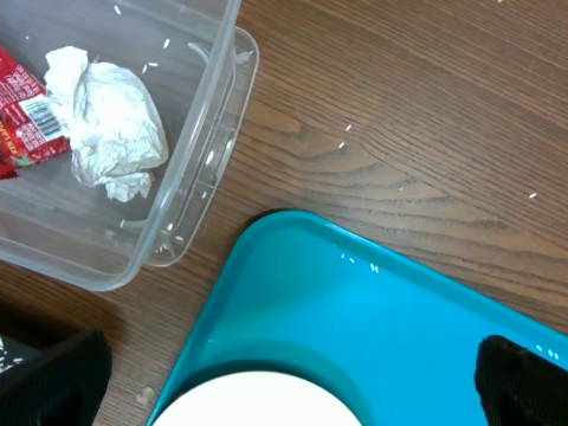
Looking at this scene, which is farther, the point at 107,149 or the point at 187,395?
the point at 187,395

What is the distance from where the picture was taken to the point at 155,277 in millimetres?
305

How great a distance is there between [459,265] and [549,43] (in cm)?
19.6

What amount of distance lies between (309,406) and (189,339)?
4.19 inches

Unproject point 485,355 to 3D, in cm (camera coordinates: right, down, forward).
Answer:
(4.9, 3.5, 9.1)

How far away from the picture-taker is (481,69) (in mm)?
305

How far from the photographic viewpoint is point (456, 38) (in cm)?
30.4

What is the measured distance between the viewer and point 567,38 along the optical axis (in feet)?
1.00

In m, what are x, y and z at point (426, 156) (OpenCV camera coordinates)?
(0.115, -0.045, 0.306)

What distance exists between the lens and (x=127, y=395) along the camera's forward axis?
0.31m

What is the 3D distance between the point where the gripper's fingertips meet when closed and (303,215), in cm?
20.5

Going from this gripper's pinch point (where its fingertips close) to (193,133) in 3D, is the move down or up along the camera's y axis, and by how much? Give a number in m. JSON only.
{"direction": "up", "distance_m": 0.074}

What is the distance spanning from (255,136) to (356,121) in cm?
8.1

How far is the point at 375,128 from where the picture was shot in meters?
0.30

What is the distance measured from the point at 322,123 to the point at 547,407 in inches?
10.17

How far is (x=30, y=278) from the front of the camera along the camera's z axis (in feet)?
1.00

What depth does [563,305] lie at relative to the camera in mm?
312

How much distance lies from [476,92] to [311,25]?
0.469 ft

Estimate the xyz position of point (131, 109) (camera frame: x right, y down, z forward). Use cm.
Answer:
(-10.2, -6.9, 26.0)

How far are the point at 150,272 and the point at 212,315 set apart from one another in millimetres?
59

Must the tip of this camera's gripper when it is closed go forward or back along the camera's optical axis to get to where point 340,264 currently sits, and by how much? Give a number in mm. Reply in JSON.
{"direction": "forward", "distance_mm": 209}

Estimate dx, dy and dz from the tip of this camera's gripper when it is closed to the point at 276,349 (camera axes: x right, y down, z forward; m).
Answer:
(-0.008, 0.075, 0.210)

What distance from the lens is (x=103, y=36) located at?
0.29 meters

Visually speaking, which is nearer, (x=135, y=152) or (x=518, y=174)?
(x=135, y=152)

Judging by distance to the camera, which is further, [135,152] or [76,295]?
[76,295]
